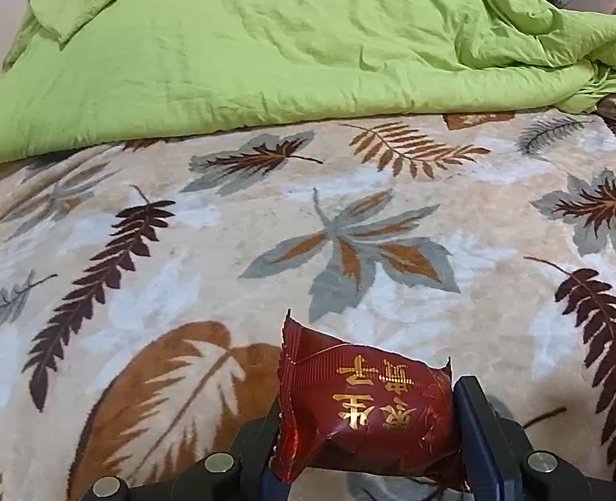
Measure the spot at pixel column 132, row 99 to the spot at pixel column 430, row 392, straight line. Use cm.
Roughly 53.2 cm.

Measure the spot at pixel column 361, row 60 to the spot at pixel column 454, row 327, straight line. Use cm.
Roughly 43.3 cm.

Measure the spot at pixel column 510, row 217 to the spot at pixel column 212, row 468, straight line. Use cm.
Roughly 32.4 cm.

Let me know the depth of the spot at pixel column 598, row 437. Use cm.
Roughly 15.2 cm.

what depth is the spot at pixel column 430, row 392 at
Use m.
Roughly 0.098 m.

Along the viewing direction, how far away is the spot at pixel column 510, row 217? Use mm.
Roughly 318 mm.

